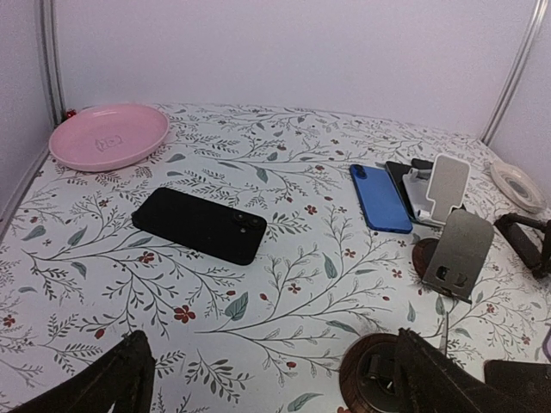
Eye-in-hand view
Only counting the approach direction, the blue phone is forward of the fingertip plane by 11.0 inches.
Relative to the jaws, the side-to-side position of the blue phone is 6.1 inches to the right.
